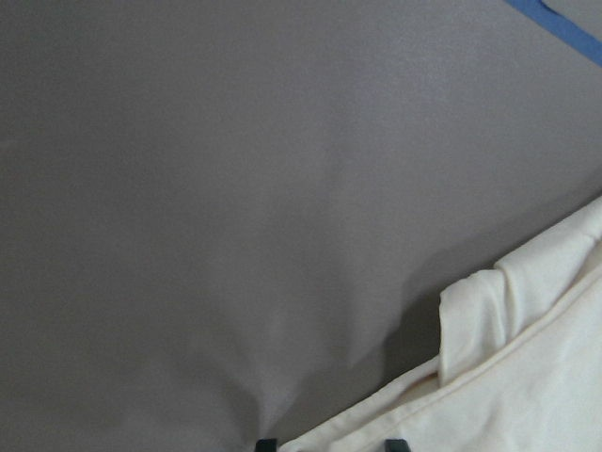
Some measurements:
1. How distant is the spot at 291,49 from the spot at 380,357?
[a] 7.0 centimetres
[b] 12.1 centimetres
b
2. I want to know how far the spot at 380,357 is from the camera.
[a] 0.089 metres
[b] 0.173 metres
b
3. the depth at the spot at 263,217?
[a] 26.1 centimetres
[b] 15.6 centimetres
b
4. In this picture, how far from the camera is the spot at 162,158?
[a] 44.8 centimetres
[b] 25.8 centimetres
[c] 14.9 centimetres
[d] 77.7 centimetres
c
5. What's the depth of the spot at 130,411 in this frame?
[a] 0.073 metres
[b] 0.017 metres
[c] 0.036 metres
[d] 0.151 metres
d
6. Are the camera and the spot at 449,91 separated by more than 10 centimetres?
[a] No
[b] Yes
b
